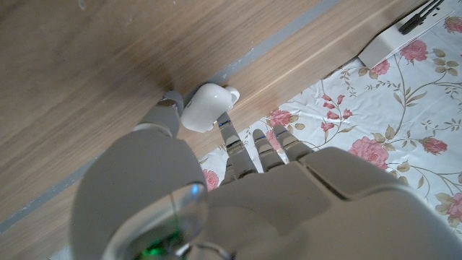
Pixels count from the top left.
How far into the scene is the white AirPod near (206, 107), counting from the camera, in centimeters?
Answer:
16.0 cm
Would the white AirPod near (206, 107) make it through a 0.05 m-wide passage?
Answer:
yes
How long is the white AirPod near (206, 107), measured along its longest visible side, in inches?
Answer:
2.3 in
